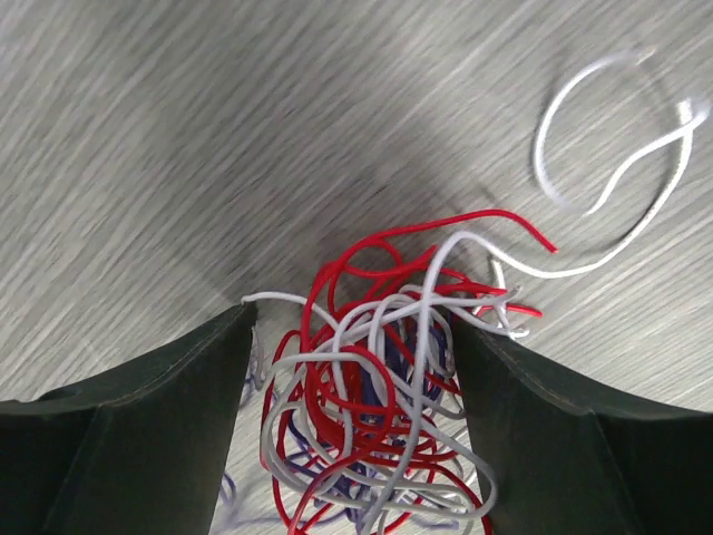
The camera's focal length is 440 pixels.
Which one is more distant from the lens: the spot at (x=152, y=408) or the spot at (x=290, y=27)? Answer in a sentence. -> Depth comparison of the spot at (x=152, y=408) and the spot at (x=290, y=27): the farther is the spot at (x=290, y=27).
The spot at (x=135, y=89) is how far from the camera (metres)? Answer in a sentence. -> The distance between the lens and the spot at (x=135, y=89) is 0.119 m.
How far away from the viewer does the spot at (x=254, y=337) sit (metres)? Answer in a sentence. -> The range from the camera to the spot at (x=254, y=337) is 0.158 m.
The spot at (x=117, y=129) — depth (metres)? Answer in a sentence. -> The spot at (x=117, y=129) sits 0.124 m from the camera.
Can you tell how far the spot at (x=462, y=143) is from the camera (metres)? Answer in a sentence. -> The spot at (x=462, y=143) is at a depth of 0.127 m.
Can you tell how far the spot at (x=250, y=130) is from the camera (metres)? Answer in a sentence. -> The spot at (x=250, y=130) appears at a camera distance of 0.124 m.
